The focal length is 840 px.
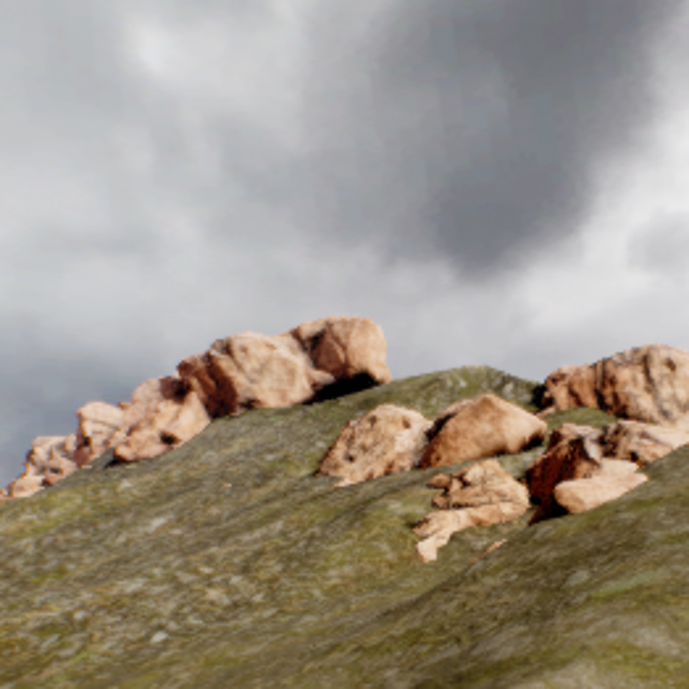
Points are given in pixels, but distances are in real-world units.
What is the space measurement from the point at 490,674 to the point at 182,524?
2259 inches

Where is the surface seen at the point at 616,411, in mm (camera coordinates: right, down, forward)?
(25183, 6373, 75140)

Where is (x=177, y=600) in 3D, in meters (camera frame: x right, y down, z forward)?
(-8.20, 13.07, 42.40)

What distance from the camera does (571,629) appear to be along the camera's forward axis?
13.8 metres

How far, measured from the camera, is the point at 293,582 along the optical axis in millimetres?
40553

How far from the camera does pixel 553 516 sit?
959 inches

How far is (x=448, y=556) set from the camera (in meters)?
41.2

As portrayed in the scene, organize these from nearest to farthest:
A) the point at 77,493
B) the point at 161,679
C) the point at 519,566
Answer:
the point at 519,566 < the point at 161,679 < the point at 77,493

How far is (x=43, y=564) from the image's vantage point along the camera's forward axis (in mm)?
66527

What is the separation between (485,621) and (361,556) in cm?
2453

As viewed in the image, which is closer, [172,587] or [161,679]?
[161,679]

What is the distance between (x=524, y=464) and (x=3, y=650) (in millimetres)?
32815

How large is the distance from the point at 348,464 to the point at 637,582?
5730 centimetres

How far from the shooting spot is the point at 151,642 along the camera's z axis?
36937 mm

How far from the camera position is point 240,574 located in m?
44.4

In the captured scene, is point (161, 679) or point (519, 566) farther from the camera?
point (161, 679)

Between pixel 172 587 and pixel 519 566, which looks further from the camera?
pixel 172 587

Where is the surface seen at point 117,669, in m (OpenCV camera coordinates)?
(-8.79, 12.90, 33.11)

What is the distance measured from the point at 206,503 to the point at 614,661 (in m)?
63.5

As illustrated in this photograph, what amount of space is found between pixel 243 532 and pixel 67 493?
32725 mm

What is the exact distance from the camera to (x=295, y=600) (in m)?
37.6

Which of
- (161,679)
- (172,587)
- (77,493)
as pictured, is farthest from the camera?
(77,493)

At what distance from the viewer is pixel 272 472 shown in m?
77.4
